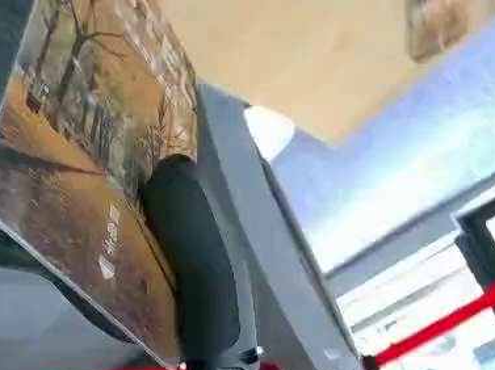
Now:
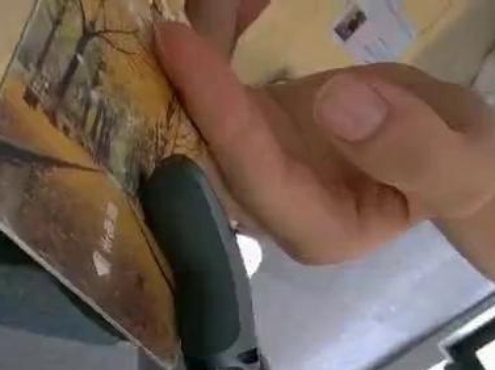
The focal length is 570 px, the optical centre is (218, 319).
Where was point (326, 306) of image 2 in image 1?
[349, 177]
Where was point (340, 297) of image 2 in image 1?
[364, 168]
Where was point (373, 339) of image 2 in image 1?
[389, 210]
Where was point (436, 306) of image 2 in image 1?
[455, 177]
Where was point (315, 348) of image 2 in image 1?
[333, 219]
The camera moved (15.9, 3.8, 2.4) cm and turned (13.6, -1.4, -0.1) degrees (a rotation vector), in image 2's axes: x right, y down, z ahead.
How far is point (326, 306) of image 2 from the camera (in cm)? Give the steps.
In image 1: (349, 177)
Lens distortion: small
Without the rotation = (349, 177) rotated by (-13.6, 1.4, 0.1) degrees = (360, 315)
Disparity in x = 360 − 326 = 34 px
Pixels from centre = 360 − 218 = 142 px
Depth = (focal length × move right − pixels from centre × move ahead) / disparity = (570 × 15.9 − 142 × 2.4) / 34 = (9063 − 340.8) / 34 = 8722.2 / 34 = 256.5 cm
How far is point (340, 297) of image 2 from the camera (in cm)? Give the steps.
In image 1: (364, 168)
Lens distortion: small
Without the rotation = (364, 168) rotated by (-13.6, 1.4, 0.1) degrees = (374, 306)
Disparity in x = 374 − 340 = 34 px
Pixels from centre = 374 − 218 = 156 px
Depth = (focal length × move right − pixels from centre × move ahead) / disparity = (570 × 15.9 − 156 × 2.4) / 34 = (9063 − 374.4) / 34 = 8688.6 / 34 = 255.5 cm
